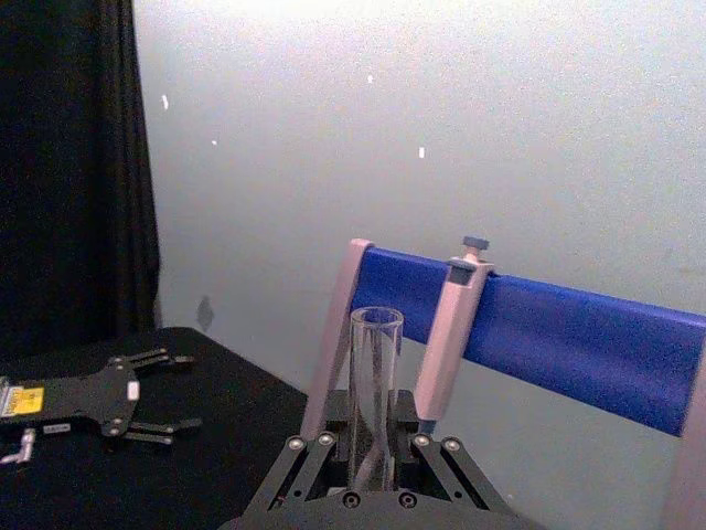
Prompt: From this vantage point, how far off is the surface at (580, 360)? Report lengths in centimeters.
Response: Roughly 27.2 cm.

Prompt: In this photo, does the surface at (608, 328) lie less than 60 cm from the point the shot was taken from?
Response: Yep.

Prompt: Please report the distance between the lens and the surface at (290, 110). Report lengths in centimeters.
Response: Roughly 61.2 cm.

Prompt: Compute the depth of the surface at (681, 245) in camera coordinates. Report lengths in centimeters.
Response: Roughly 32.5 cm.

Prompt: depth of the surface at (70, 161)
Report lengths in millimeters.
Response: Roughly 864 mm.

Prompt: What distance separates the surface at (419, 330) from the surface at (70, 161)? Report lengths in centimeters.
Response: Roughly 84.4 cm.

